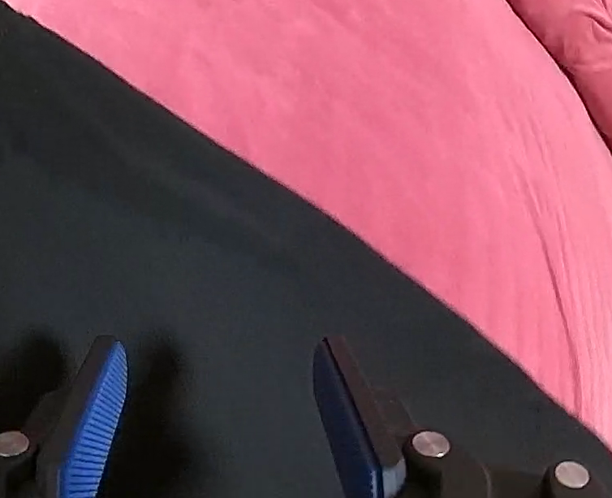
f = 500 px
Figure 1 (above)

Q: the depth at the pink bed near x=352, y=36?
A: 0.348 m
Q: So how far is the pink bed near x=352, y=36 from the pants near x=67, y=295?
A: 0.290 m
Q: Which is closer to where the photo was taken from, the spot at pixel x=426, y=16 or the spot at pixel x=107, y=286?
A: the spot at pixel x=107, y=286
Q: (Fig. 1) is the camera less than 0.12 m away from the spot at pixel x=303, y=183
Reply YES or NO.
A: NO
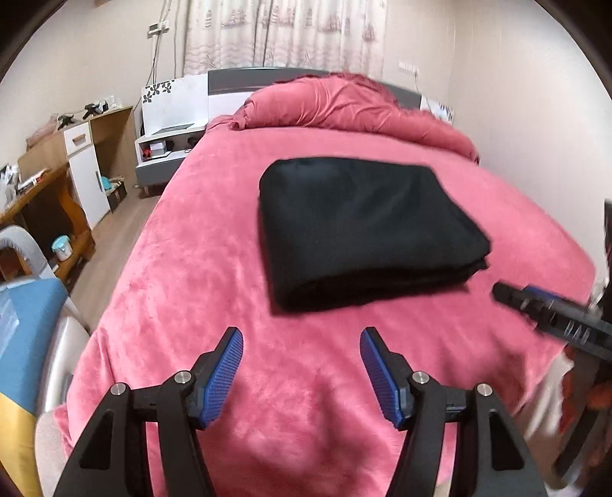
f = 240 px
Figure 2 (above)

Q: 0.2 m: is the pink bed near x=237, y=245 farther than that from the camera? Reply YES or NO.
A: YES
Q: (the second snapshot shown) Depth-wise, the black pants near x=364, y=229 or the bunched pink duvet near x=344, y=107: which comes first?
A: the black pants
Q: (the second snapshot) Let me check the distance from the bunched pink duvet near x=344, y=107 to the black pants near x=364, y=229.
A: 1.113 m
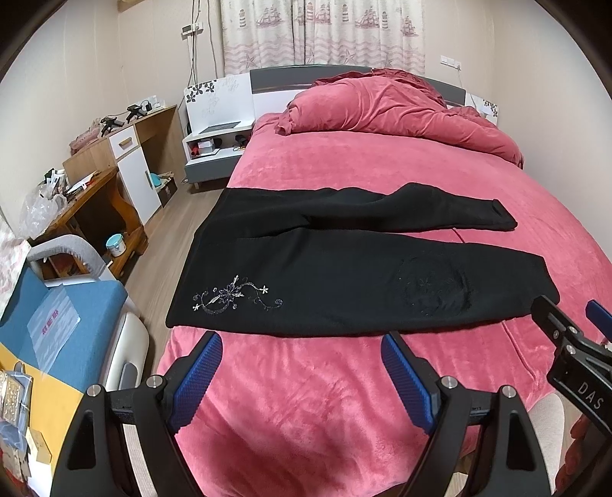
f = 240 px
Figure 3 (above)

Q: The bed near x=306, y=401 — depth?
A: 0.235 m
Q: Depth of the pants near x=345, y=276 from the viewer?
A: 0.347 m
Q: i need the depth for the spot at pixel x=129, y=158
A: 1.003 m
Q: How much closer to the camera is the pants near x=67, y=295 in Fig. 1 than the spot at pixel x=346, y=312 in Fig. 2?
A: 0.100 m
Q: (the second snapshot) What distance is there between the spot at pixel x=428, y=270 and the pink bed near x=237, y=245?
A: 0.246 m
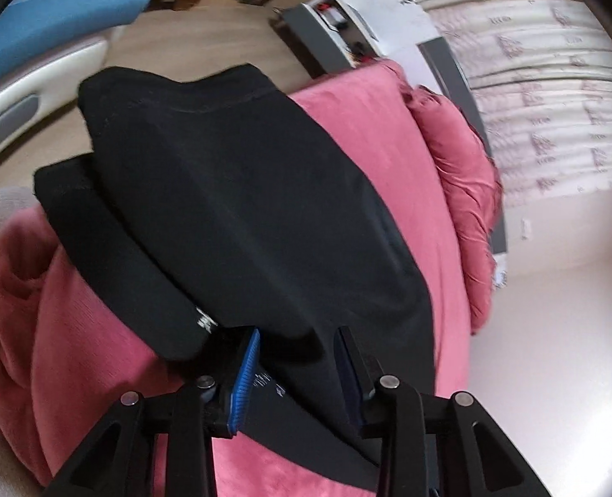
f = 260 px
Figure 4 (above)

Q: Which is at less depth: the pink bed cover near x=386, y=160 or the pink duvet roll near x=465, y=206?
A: the pink bed cover
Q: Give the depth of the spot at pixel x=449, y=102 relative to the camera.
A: 0.907 m
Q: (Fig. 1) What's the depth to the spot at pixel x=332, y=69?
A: 0.313 m
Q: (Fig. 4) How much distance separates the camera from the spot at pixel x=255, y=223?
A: 0.147 m
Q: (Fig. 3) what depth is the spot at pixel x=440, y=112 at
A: 0.953 m
